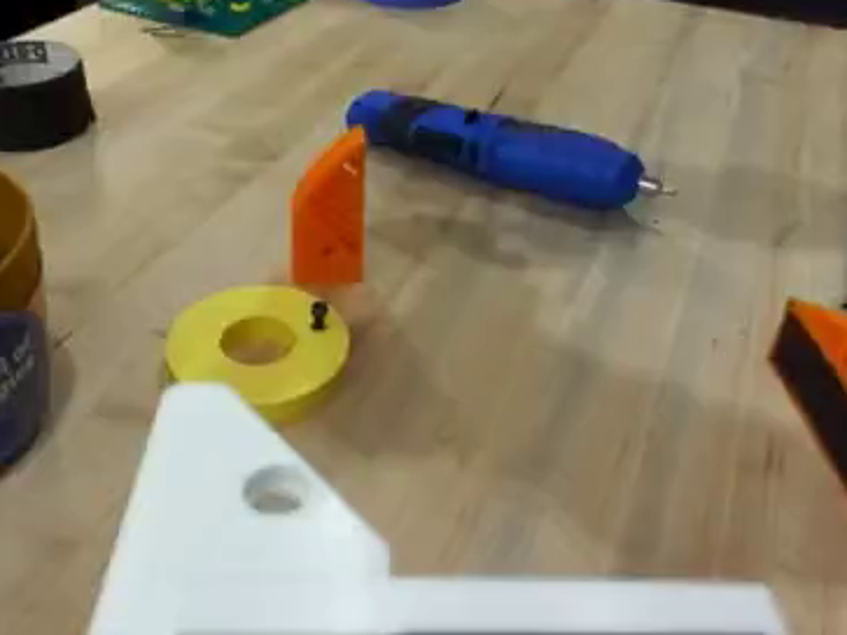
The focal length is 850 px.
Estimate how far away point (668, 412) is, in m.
0.407
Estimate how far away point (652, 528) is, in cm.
35.2
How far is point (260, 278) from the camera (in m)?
0.479
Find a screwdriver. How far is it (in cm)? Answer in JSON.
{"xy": [563, 164], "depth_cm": 53.3}
